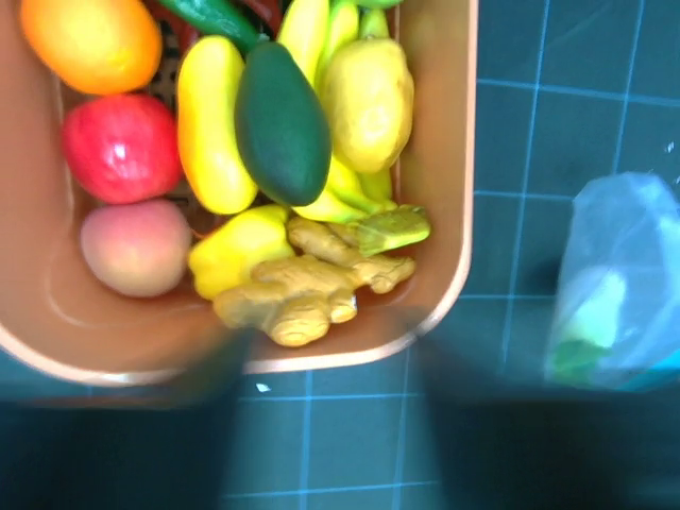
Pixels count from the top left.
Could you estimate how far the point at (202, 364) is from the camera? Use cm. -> The point at (202, 364) has a depth from the camera of 8.6 cm.
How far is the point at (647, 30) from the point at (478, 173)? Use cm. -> Taking depth into account, the point at (647, 30) and the point at (478, 173) are 23.0 cm apart.
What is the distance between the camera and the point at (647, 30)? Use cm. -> The z-distance from the camera to the point at (647, 30) is 42.2 cm.
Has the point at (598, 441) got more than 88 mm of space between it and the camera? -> No
